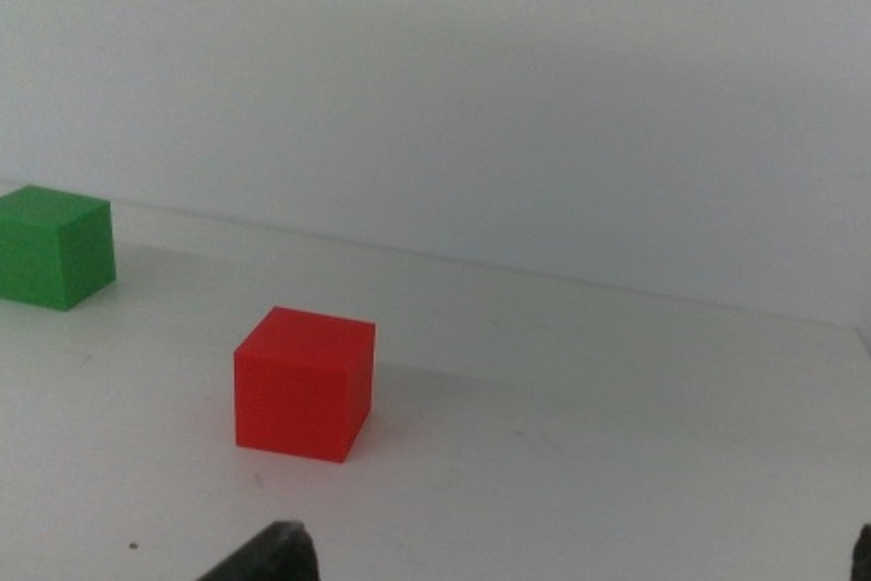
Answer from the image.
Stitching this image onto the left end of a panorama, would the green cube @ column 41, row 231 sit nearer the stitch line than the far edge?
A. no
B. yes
A. no
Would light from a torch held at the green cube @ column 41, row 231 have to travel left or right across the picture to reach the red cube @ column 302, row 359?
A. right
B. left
A. right
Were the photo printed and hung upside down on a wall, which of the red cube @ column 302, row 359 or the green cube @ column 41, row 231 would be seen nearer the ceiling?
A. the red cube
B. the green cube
A. the red cube
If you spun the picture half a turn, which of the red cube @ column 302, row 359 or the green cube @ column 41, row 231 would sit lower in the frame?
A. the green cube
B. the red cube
A. the green cube
